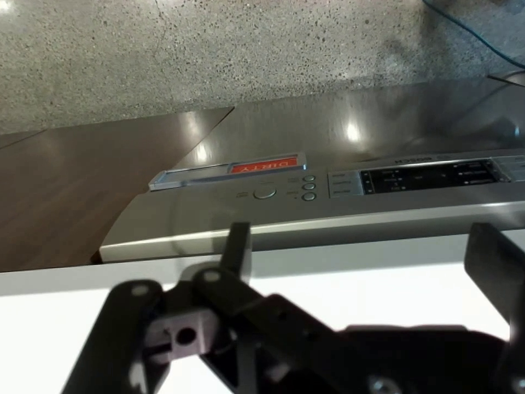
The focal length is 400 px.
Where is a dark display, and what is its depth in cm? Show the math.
Pixel: (468, 173)
Opposite edges: (362, 182), (491, 171)
Size in pixels = sqrt((491 - 362)^2 + (182 - 171)^2) = 129 px
Physical size: about 11.2 cm
Depth = focal length * physical size / size in pixels = 400 * 11.2 / 129 = 34.7 cm
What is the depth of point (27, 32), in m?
1.085
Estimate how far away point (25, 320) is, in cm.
32.9
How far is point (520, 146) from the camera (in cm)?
45.8
